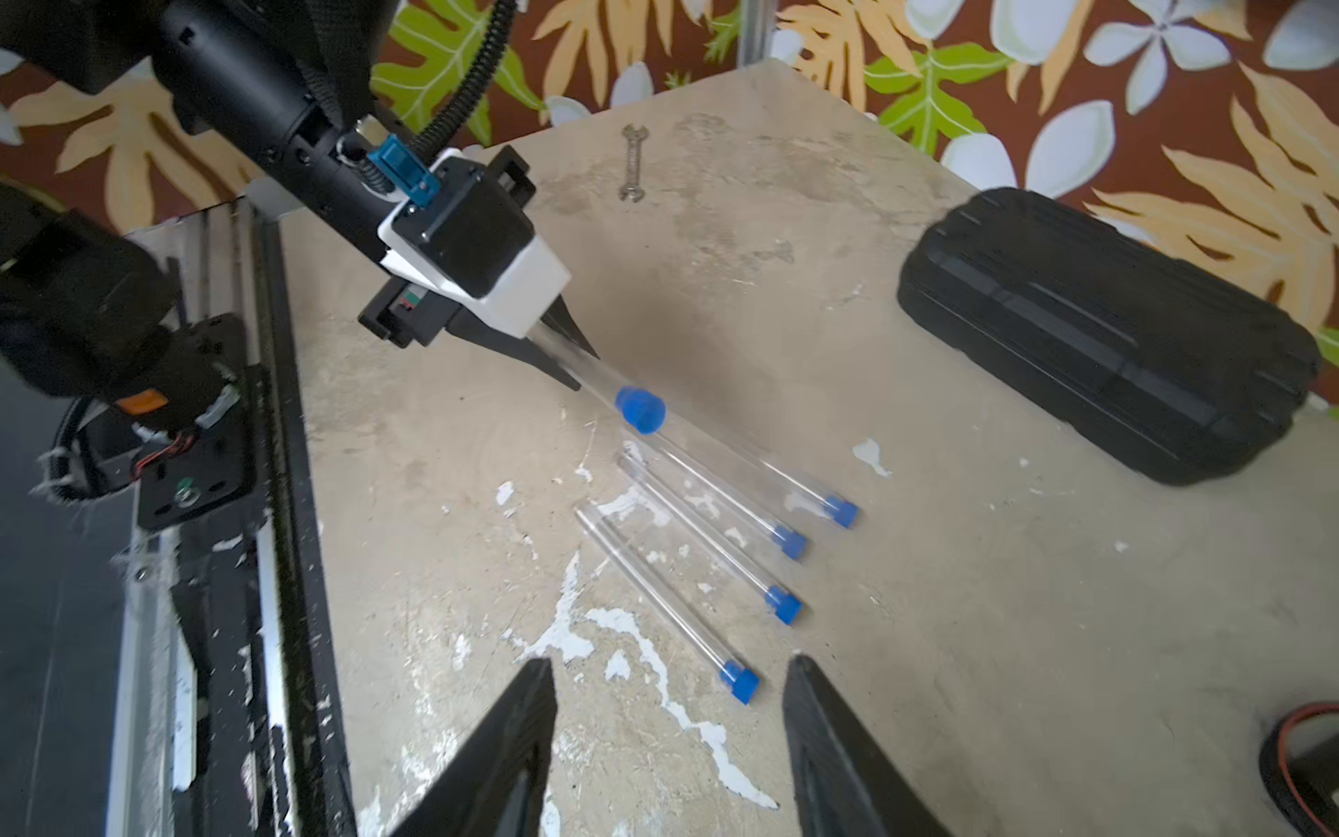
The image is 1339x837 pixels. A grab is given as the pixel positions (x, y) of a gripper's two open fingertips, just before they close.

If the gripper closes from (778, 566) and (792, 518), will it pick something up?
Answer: Yes

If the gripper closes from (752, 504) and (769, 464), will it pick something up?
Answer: No

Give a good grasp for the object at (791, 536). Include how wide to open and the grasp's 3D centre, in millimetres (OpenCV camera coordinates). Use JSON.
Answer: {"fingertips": [[736, 538], [838, 546]], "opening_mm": 67, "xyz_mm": [81, 79, 317]}

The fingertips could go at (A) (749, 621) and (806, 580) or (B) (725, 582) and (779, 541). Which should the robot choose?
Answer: A

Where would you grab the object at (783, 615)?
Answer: [[755, 620], [805, 590]]

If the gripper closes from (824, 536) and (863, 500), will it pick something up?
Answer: Yes

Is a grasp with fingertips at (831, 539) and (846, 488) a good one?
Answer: Yes

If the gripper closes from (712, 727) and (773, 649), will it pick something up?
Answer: Yes

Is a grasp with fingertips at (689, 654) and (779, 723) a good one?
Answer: Yes

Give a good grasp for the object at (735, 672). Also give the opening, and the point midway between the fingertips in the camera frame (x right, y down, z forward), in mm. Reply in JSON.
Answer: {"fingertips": [[715, 706], [757, 654]], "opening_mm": 37, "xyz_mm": [41, 144, 276]}

